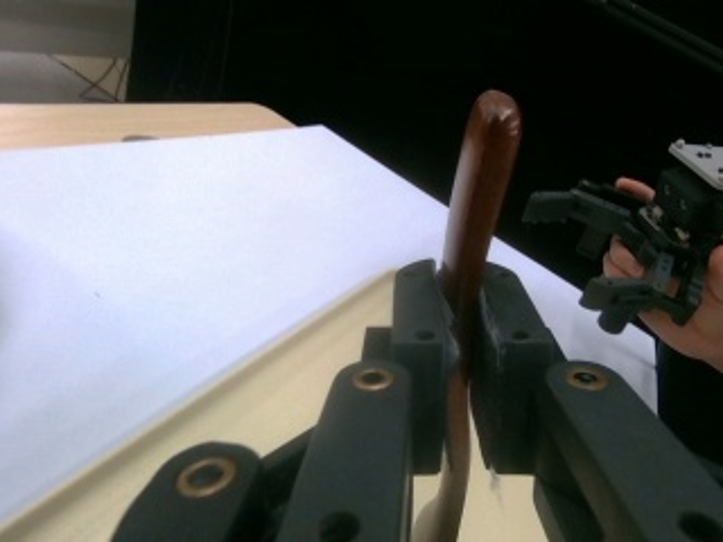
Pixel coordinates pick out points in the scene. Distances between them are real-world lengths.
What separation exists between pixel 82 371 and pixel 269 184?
26.6 centimetres

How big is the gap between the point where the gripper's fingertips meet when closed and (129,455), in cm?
16.2

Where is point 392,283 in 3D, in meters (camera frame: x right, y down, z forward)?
(0.026, 0.010, 0.407)

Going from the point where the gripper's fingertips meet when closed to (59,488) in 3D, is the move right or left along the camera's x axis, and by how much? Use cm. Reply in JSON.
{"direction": "left", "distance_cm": 12.7}

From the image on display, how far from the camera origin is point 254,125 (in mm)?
631

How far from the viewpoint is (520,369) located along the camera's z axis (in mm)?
76

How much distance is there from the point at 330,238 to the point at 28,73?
182.8 centimetres

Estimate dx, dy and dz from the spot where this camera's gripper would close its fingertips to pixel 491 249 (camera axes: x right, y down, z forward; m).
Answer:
(0.131, -0.032, 0.443)

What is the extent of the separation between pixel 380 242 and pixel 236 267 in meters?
0.158

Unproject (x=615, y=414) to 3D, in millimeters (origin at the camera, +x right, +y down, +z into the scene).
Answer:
(33, 18, 60)

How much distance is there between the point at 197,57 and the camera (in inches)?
55.53

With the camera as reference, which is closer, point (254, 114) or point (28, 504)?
point (28, 504)

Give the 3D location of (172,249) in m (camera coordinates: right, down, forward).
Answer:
(-0.124, -0.014, 0.338)

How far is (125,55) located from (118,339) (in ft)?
5.840

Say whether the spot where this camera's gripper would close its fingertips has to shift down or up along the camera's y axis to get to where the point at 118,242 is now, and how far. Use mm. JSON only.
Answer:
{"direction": "up", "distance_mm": 25}

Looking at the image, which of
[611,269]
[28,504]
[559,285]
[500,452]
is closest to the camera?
[500,452]

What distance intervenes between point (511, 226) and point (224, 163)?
3.205ft

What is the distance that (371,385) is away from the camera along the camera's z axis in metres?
0.070

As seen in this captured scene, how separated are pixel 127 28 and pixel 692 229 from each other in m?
1.843

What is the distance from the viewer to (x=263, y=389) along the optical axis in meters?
0.268

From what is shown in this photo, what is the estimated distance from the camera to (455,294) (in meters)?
0.093

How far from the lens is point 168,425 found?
22.2 cm

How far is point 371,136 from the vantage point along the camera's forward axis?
1.409 m

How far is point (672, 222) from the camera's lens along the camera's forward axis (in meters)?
0.349

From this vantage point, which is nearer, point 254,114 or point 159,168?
point 159,168

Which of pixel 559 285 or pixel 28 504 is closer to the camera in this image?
pixel 28 504

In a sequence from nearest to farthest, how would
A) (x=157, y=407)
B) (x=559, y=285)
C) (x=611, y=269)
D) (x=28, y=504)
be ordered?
(x=28, y=504), (x=157, y=407), (x=611, y=269), (x=559, y=285)
